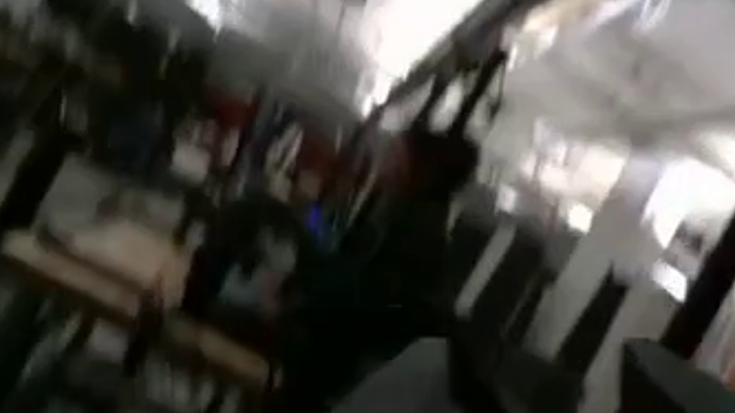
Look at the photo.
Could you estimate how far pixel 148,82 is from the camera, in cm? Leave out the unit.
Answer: 519.2
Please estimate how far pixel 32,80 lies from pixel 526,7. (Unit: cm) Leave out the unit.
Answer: 374.8
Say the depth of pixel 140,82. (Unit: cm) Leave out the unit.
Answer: 518.9
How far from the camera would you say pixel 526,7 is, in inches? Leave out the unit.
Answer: 109.1
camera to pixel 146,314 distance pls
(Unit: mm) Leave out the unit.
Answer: 1739
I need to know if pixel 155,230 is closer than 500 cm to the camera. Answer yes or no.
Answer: yes
